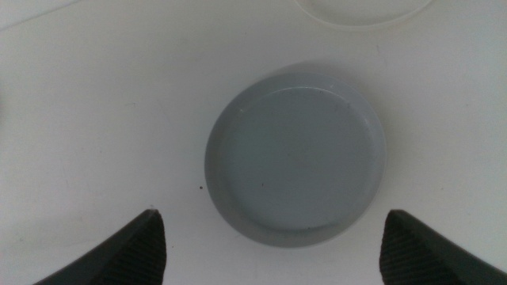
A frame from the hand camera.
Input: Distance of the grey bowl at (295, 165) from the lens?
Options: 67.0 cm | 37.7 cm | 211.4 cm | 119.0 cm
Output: 37.7 cm
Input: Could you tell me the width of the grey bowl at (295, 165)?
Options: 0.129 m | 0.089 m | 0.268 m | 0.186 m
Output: 0.186 m
